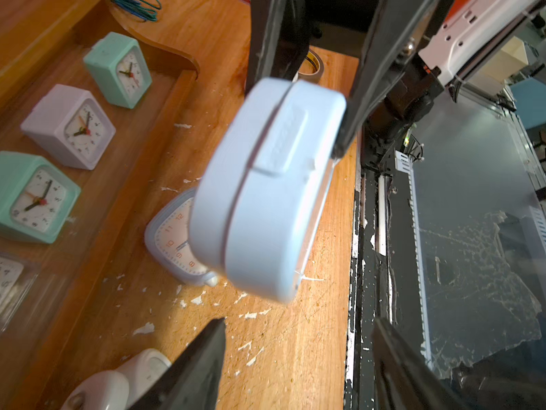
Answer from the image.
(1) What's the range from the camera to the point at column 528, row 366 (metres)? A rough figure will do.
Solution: 0.32 m or so.
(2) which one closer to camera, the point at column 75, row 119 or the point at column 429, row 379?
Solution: I'd say the point at column 429, row 379.
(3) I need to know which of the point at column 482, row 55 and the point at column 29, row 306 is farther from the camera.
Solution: The point at column 482, row 55 sits farther back.
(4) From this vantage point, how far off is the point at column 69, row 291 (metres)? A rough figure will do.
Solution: It's about 0.24 m away.
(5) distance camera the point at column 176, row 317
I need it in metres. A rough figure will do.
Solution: Close to 0.26 m.
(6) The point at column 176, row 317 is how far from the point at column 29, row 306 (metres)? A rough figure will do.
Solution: I get 0.13 m.
